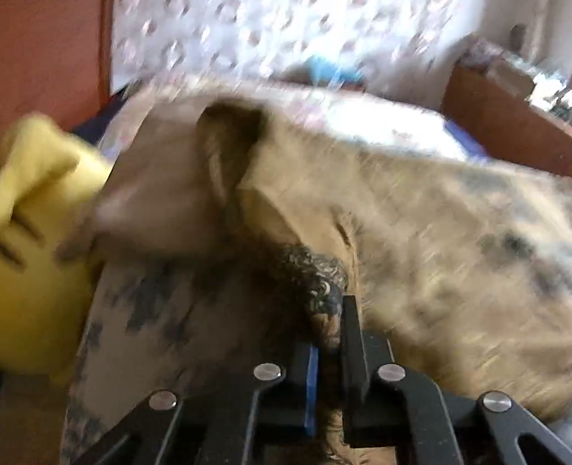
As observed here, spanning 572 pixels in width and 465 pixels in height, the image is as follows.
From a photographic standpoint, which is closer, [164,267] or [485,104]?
[164,267]

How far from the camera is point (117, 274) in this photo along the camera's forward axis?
0.19 m

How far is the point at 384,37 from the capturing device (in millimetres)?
1785

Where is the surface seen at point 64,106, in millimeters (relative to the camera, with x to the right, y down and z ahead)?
(-621, -334, 742)

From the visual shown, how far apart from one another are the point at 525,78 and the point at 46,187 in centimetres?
204.6

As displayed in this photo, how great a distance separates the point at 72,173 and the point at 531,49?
238.8 centimetres

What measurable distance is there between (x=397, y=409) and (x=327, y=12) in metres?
2.09

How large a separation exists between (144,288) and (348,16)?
204.5 centimetres

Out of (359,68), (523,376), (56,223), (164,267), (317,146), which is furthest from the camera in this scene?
(359,68)

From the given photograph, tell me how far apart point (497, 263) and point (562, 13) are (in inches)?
91.71

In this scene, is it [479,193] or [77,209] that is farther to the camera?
[77,209]

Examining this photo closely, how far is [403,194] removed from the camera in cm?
25.5

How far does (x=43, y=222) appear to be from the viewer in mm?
356

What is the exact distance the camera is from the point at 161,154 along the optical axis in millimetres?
249

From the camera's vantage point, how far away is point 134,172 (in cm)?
23.3

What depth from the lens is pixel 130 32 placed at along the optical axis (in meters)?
1.61

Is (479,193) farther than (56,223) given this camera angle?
No

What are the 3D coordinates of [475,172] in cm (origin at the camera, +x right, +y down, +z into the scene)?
(19.4, -6.2, 30.9)

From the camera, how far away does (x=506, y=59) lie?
147.5 cm

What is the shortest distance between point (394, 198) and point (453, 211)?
0.174 feet

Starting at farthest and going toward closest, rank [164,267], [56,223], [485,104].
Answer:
[485,104], [56,223], [164,267]

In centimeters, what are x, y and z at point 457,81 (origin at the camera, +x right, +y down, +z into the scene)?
(113.1, -103.2, 192.1)

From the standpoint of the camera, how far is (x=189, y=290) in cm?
17.9
